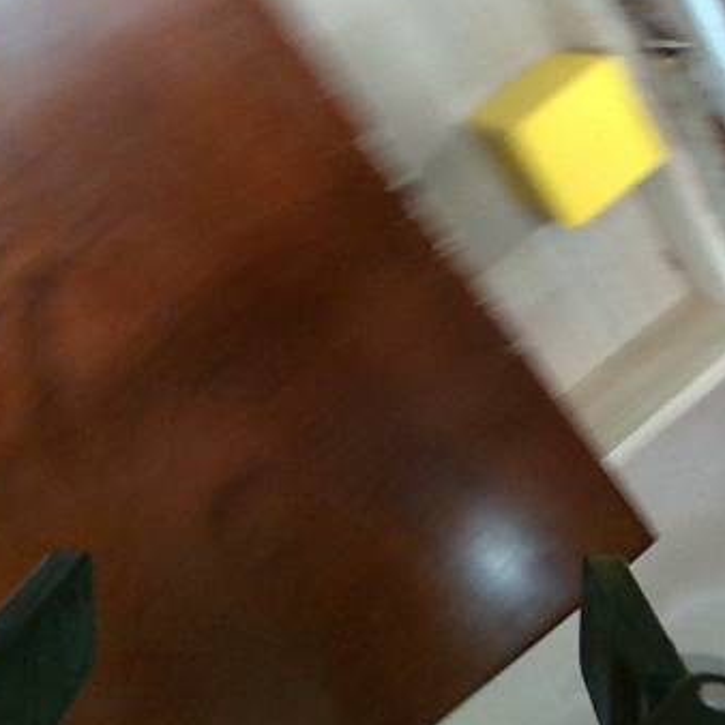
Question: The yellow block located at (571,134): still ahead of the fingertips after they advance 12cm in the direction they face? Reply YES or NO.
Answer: YES

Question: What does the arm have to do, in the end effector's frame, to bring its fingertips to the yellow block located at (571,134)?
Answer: Right by 81mm; up by 98mm; forward by 172mm

